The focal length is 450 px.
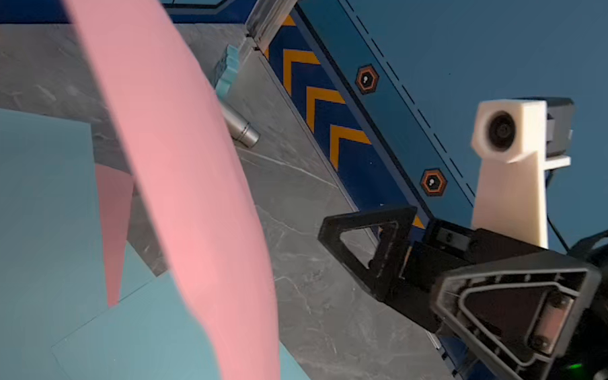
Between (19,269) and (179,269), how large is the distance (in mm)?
448

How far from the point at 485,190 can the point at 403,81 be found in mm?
484

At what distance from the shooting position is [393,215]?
0.306 meters

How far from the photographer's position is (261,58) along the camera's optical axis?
863mm

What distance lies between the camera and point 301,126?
0.795 meters

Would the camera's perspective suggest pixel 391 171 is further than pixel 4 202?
Yes

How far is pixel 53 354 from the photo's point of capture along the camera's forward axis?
39.9cm

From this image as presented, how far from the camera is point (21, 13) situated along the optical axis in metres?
0.585

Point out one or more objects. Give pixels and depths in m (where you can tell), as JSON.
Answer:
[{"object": "pink paper", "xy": [173, 153]}, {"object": "small light-blue block", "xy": [229, 73], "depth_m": 0.660}]

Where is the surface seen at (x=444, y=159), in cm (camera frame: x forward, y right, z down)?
(73.1, 21.9, -4.1)

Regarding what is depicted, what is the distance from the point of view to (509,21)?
637 mm

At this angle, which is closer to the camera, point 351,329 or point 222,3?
point 351,329

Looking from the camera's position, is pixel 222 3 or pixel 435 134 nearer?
pixel 435 134

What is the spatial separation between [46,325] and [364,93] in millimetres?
590

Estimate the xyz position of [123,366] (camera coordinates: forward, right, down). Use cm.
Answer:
(42.9, -18.1, 16.5)

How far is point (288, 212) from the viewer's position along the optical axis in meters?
0.675

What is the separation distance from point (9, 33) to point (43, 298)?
1.051 ft

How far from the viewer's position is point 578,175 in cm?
61.5
